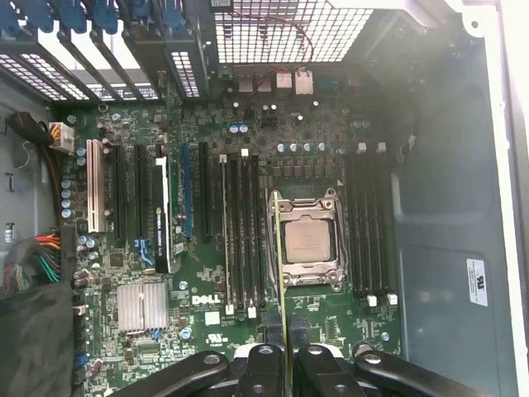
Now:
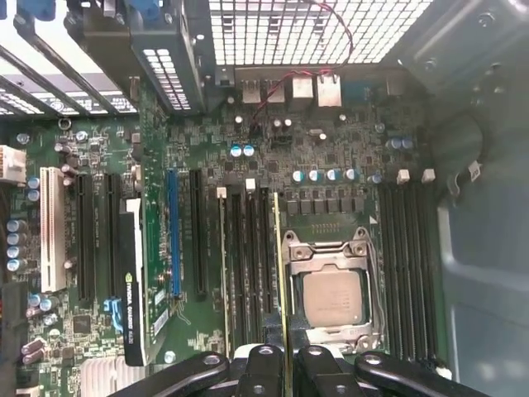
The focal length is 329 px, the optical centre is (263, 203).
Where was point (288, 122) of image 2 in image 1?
[274, 107]
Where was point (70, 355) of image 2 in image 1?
[108, 282]
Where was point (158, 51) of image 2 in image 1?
[180, 53]
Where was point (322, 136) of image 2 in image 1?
[300, 118]
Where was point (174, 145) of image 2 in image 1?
[186, 125]
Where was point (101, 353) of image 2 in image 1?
[131, 281]
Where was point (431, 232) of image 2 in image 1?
[385, 193]
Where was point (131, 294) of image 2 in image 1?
[160, 222]
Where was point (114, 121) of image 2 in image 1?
[140, 106]
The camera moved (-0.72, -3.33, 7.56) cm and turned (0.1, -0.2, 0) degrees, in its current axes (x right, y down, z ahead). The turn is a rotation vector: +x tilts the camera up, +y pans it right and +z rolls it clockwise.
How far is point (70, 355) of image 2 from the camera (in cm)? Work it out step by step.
In image 1: (108, 282)
Lens distortion: small
Corrected for the turn = (108, 282) rotated by (-0.1, 0.2, 0) degrees = (109, 282)
Shift in y = 282 - 355 = -73 px
Pixels from centre = 282 - 203 = 79 px
Depth = (focal length * move down - pixels from centre * move ahead) / shift = (329 * (-3.33) - 79 * 7.56) / (-73) = (-1095.57 - 597.24) / (-73) = -1692.81 / (-73) = 23.2 cm
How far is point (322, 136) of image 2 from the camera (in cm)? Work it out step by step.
In image 1: (300, 118)
Lens distortion: small
Corrected for the turn = (300, 118) rotated by (-0.1, 0.2, 0) degrees = (301, 119)
Shift in x = 301 - 322 = -21 px
Pixels from centre = 301 - 263 = 38 px
Depth = (focal length * move right - pixels from centre * move ahead) / shift = (329 * (-0.72) - 38 * 7.56) / (-21) = (-236.88 - 287.28) / (-21) = -524.16 / (-21) = 25.0 cm
